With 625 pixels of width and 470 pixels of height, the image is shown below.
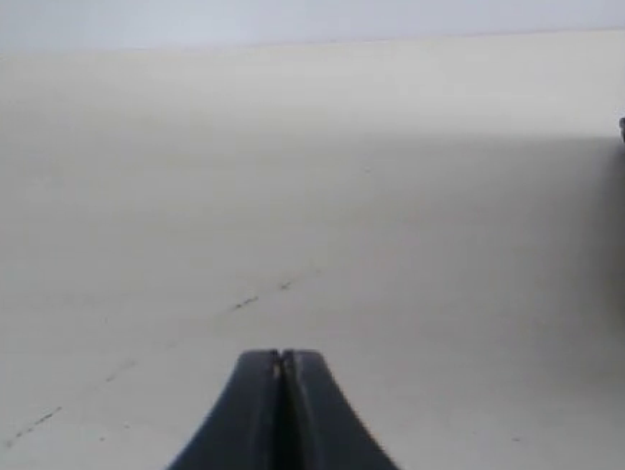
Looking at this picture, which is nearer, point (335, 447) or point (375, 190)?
point (335, 447)

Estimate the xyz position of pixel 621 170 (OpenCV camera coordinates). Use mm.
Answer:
(203, -43, 479)

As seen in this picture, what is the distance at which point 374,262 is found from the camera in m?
0.400

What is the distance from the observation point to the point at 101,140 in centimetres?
51.7

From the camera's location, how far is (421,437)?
0.305m

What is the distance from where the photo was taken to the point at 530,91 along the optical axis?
1.875ft

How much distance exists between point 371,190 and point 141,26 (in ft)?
1.015

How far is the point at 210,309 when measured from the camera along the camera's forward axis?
1.211ft

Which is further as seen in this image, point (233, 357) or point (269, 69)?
point (269, 69)

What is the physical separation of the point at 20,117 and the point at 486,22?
1.374 ft

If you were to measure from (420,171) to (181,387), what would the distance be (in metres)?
0.229

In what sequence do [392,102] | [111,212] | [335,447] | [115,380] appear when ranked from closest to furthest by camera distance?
[335,447]
[115,380]
[111,212]
[392,102]

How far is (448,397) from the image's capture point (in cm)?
32.3

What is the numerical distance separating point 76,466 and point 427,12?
0.507 meters

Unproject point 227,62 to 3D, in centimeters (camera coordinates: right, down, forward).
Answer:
(-7.6, -15.4, 62.6)

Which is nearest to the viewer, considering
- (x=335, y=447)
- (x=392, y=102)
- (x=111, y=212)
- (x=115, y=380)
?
(x=335, y=447)

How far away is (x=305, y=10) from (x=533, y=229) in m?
0.324

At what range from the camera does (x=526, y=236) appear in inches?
16.47

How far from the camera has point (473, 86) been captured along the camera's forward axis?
1.902 feet

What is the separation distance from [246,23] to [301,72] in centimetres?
8.2

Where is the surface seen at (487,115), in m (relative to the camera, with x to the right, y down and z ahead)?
(0.132, -0.090, 0.541)

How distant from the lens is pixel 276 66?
619mm

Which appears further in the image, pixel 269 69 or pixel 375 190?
pixel 269 69
